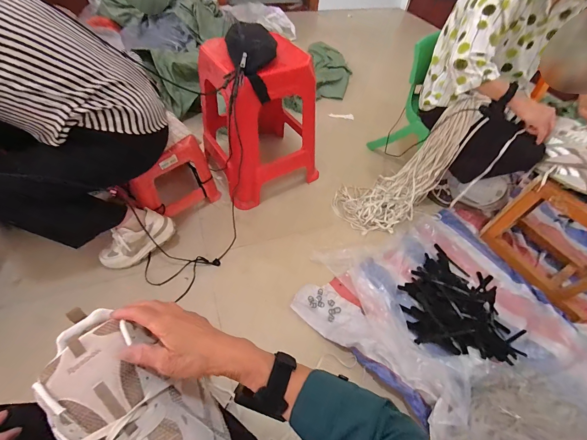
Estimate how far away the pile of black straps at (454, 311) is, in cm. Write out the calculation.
Opposite edges: (399, 285), (525, 356)
Real span ≈ 47.4 cm
Apparent span = √((525 - 399)² + (356 - 285)²) = 145 px
Focal length ≈ 280 px
Distance from the camera = focal length × real span / apparent span = 280 × 47.4 / 145 = 91.5 cm
